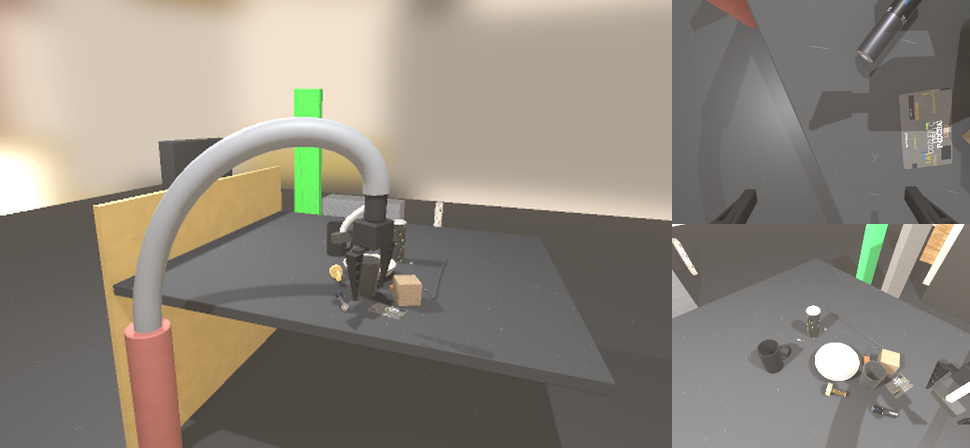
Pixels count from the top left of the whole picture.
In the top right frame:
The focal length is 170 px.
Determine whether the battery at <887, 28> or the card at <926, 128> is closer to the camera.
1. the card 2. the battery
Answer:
2
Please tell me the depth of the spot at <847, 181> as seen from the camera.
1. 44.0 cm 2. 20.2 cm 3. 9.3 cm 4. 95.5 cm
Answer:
2
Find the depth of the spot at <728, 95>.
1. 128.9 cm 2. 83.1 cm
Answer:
2
